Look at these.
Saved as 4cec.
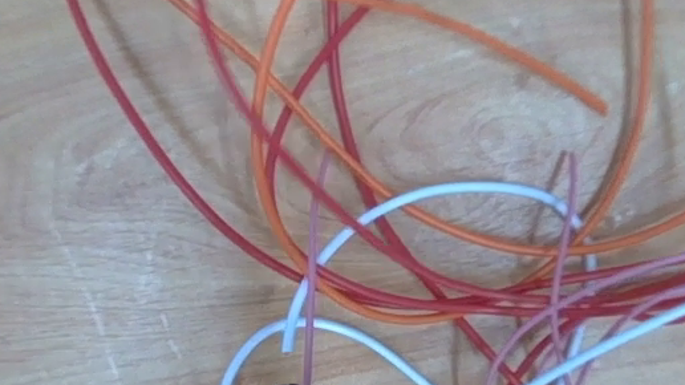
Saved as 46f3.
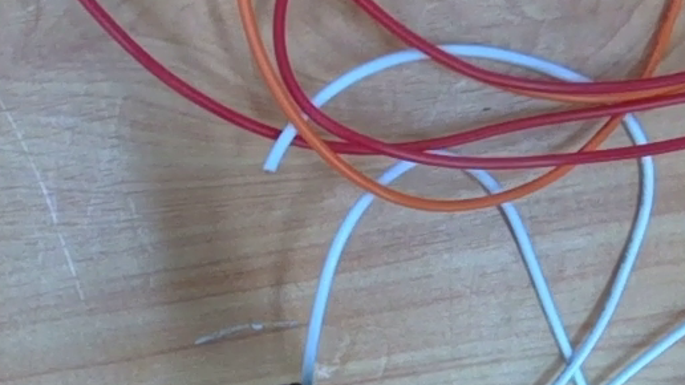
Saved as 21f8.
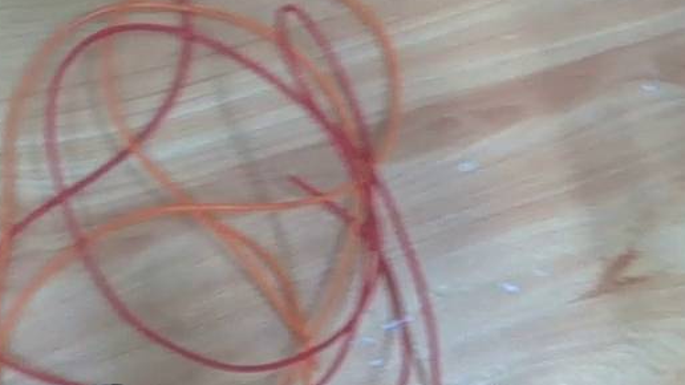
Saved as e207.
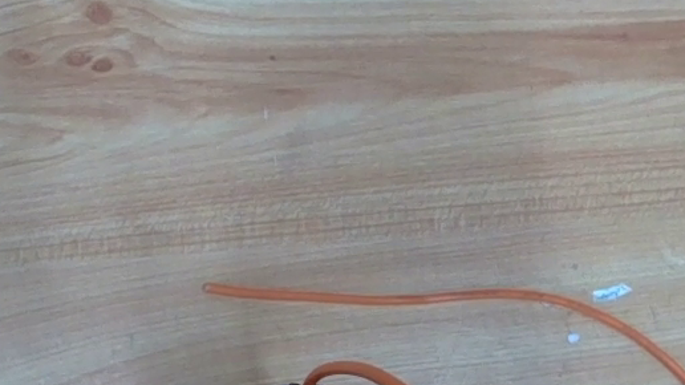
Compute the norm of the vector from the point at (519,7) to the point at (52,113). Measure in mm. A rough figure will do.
105
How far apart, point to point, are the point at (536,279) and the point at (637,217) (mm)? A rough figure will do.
28
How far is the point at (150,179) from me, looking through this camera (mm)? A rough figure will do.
180
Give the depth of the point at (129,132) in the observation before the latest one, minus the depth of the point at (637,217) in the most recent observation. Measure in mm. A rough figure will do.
61
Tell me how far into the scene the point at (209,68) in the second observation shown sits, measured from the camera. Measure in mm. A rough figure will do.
146
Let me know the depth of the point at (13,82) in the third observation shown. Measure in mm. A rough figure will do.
252
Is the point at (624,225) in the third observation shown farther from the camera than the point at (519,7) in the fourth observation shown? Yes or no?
yes
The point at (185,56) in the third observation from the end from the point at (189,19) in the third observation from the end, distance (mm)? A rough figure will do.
6
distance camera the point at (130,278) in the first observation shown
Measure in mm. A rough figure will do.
174
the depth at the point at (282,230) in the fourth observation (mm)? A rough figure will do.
182
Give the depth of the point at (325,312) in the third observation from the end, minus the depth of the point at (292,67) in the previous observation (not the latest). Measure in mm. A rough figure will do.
-115
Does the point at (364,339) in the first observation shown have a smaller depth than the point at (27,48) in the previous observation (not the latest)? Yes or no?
yes
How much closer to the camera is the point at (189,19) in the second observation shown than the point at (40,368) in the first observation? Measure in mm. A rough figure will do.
30
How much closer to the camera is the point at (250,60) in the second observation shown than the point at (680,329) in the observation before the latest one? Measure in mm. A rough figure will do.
136
